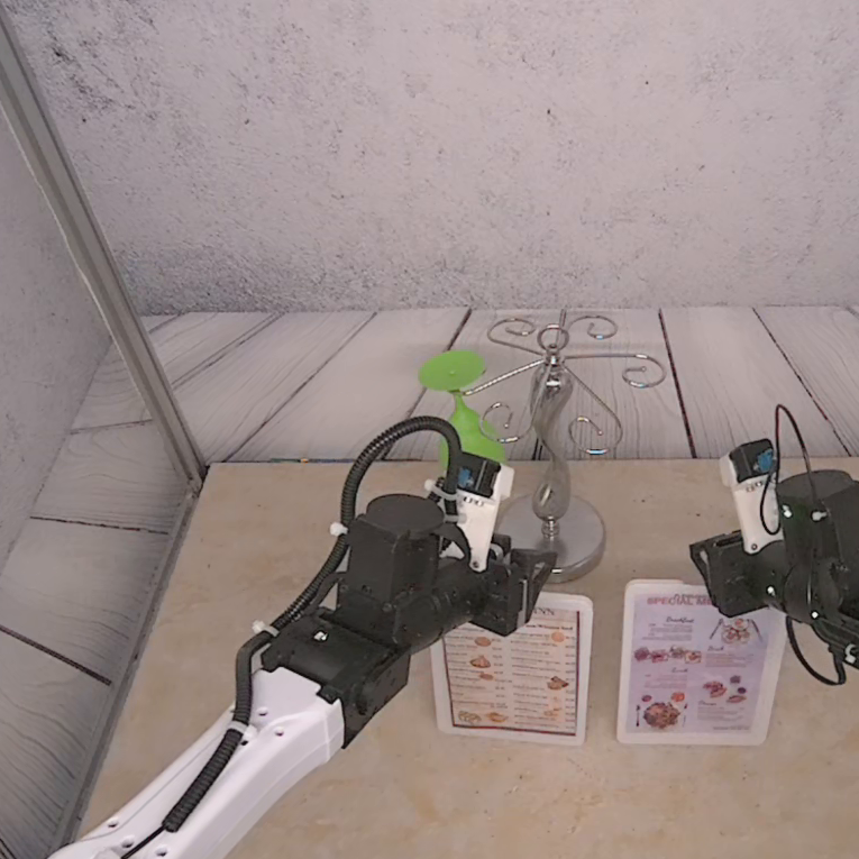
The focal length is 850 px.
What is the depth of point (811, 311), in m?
1.089
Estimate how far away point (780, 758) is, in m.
0.947
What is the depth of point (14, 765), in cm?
86.1
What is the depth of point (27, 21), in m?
0.826
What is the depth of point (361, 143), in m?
0.925
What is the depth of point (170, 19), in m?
0.827
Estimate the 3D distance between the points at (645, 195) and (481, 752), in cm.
66.0
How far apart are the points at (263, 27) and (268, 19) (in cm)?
1.5
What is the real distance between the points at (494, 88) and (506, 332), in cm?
25.5
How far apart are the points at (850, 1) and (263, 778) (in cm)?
86.4
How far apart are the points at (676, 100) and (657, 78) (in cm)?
3.2
